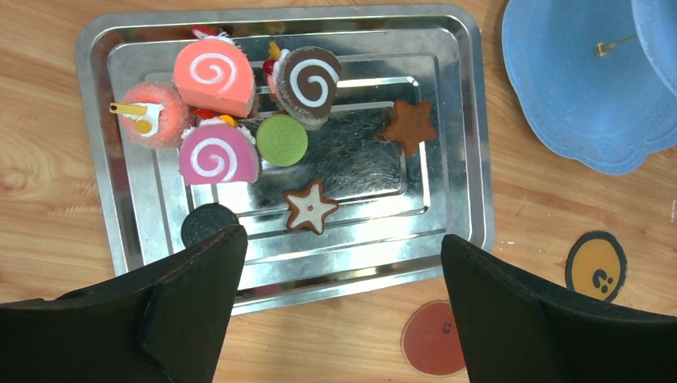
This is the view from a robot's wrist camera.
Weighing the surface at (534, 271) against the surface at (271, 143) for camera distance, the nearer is the surface at (271, 143).
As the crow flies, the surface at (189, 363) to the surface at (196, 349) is 0.5cm.
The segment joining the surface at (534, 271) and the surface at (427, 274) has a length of 13.0cm.
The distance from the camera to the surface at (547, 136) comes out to 34.3cm.
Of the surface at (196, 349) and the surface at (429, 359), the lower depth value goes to the surface at (196, 349).
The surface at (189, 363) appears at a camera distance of 9.9cm.
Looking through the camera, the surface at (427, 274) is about 34.0cm away.
